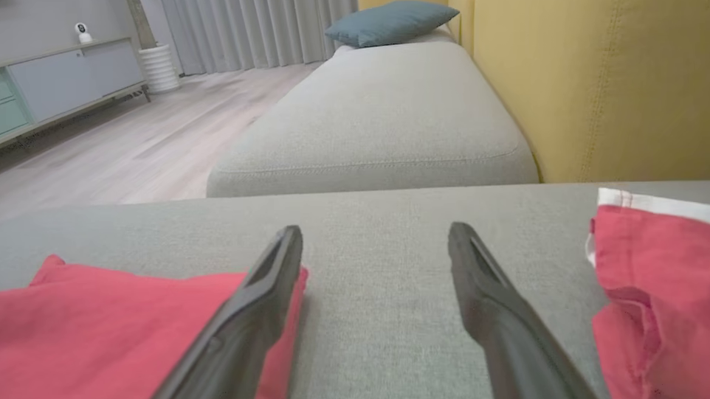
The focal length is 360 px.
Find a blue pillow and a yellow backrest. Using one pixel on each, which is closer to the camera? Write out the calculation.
Blue pillow: pixel (397, 21), depth ≈ 151.6 cm
Yellow backrest: pixel (660, 14), depth ≈ 36.5 cm
Compare the depths: 36.5 < 151.6
Closer: yellow backrest
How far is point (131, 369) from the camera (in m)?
0.173
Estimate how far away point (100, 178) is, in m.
1.577
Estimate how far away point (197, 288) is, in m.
0.209
